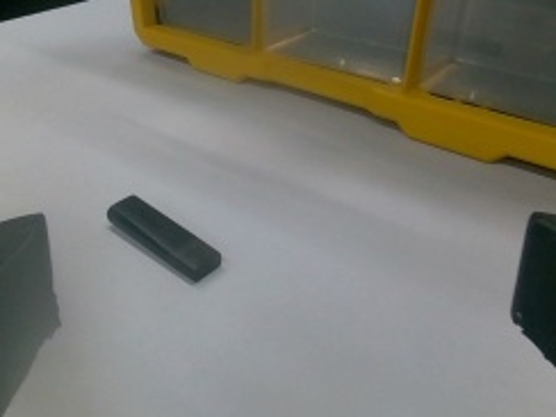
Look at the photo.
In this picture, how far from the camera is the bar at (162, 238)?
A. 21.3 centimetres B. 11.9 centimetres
A
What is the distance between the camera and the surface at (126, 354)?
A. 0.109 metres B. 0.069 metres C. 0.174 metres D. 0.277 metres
C
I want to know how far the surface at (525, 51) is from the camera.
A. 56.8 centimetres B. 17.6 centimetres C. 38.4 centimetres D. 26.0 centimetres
D
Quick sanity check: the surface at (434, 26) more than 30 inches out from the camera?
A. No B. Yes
A
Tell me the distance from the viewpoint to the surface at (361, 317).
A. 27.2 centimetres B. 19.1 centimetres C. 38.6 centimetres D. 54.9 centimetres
B
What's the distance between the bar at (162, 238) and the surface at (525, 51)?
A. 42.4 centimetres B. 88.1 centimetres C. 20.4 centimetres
C
